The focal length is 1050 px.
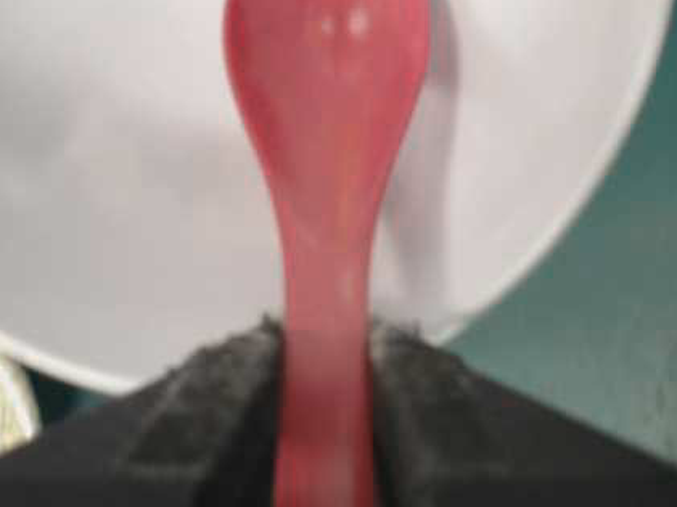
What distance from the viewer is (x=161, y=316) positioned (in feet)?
0.633

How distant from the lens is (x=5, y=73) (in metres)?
0.206

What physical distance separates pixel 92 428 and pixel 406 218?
102mm

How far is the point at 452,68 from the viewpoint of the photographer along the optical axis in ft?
0.639

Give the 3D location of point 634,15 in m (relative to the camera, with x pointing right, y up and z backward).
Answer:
(0.045, 0.036, -0.160)

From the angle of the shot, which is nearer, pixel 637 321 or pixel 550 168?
pixel 550 168

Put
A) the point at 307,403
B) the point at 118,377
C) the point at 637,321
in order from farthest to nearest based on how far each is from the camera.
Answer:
1. the point at 637,321
2. the point at 118,377
3. the point at 307,403

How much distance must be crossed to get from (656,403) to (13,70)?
157 mm

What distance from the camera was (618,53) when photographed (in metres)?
0.161

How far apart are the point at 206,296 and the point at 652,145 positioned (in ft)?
0.321

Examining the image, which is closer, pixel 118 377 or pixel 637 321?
pixel 118 377

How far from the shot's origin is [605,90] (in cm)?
16.2

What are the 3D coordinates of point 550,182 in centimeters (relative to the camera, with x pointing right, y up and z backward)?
(3.4, 1.1, -16.7)

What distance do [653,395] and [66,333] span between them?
0.132 m

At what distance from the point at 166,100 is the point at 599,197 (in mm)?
93

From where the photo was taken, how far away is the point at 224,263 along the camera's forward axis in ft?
0.657

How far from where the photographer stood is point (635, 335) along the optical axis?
0.234 metres

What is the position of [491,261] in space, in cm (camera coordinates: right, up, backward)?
(2.5, -0.1, -17.1)

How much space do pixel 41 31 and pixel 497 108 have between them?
0.304 ft

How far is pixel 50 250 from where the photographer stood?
0.197m

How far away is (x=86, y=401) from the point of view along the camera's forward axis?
0.264 meters

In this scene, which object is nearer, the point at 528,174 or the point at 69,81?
the point at 528,174

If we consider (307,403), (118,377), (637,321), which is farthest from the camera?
(637,321)
